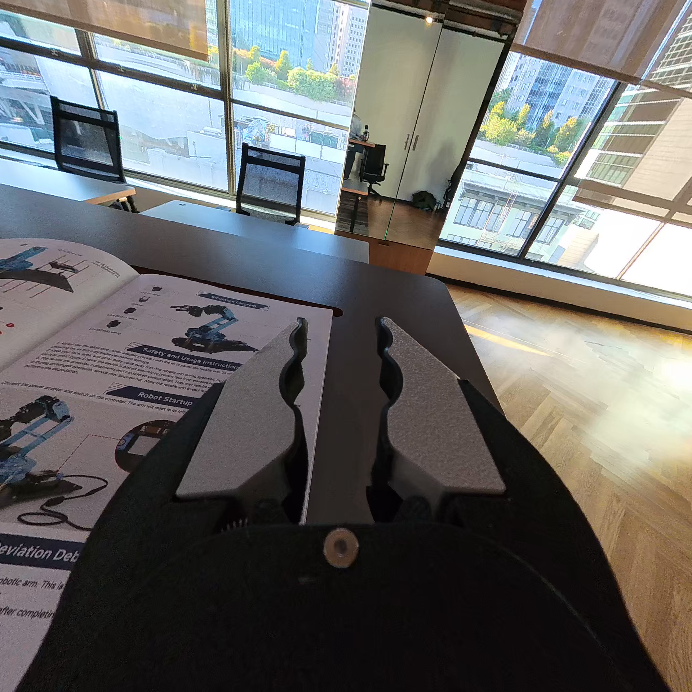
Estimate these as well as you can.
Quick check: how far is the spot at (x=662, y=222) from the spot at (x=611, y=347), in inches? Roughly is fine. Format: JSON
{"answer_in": 60}
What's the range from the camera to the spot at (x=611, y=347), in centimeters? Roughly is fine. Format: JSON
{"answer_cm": 284}
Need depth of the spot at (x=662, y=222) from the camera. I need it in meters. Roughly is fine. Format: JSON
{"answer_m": 3.06}
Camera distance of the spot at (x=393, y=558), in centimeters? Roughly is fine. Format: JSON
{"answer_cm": 5}
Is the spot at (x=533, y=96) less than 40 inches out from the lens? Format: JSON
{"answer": false}
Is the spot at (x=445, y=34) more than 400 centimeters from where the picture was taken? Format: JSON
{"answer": false}
